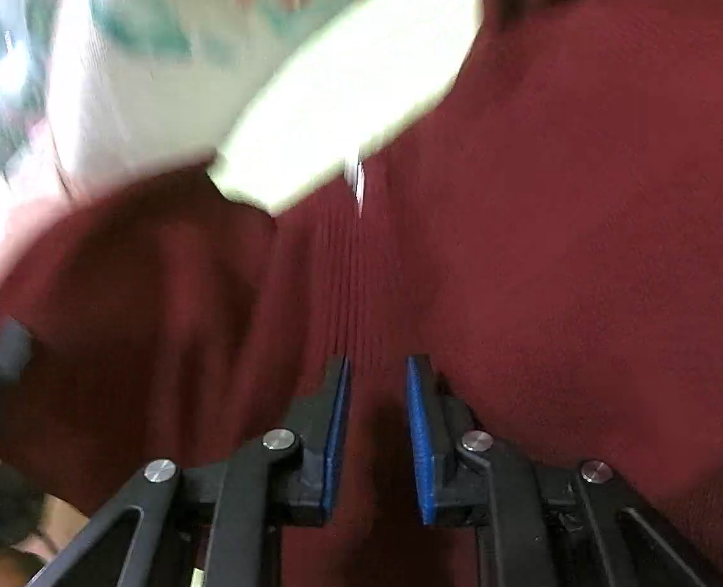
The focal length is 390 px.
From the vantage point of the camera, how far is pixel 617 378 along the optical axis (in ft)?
0.285

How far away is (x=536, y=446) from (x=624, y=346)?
37mm

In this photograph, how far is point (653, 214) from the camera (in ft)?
0.283

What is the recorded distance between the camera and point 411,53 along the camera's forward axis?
242 mm

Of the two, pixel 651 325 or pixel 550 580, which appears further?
pixel 651 325

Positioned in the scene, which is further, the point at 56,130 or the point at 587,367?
the point at 56,130

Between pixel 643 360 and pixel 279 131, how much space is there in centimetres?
39.7

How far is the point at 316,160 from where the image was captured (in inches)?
12.15

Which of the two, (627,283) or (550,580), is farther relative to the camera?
(627,283)

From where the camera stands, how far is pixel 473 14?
0.649 ft

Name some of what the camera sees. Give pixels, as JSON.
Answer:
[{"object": "dark red knit sweater", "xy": [606, 228]}]

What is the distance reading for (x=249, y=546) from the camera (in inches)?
2.16

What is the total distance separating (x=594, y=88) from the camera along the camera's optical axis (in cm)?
10.7

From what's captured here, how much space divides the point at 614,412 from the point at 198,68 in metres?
0.526

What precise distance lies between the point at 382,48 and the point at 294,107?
0.131 m

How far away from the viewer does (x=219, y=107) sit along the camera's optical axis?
1.529 feet

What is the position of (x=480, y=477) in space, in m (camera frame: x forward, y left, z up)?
(0.077, -0.025, -0.040)

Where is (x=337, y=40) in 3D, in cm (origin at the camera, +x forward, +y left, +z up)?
(33.7, 2.6, 25.3)
